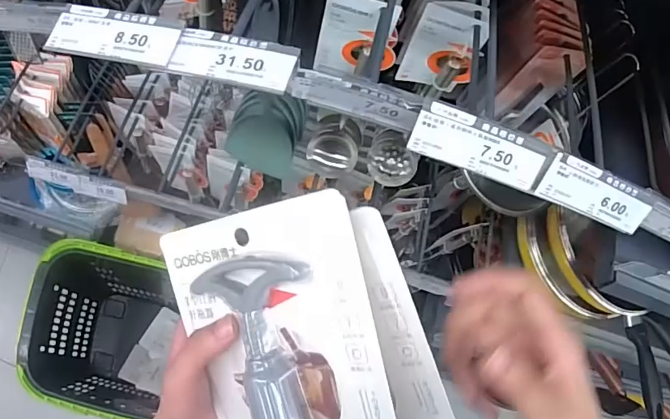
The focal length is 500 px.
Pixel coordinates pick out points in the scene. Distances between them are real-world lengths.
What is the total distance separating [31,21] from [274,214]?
0.28 meters

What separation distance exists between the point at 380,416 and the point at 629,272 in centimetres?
37.2

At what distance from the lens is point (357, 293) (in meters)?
0.26

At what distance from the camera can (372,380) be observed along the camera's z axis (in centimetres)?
26.1

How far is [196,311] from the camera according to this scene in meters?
0.32

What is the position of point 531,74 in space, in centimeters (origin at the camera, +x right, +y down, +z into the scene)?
(21.2, -15.0, 50.1)

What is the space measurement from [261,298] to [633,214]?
11.92 inches

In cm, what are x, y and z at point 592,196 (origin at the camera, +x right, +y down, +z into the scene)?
(20.3, -1.5, 35.9)

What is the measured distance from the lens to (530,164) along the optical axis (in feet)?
1.16

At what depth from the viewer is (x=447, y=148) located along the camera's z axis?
352mm

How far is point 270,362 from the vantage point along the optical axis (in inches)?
11.23

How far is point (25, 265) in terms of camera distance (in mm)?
1269

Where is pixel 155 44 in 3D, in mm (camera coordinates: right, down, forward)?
(-120, -116, 316)

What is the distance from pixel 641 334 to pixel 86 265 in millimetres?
1248

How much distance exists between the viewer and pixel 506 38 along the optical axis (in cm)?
56.8

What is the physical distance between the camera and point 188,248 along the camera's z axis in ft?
1.04
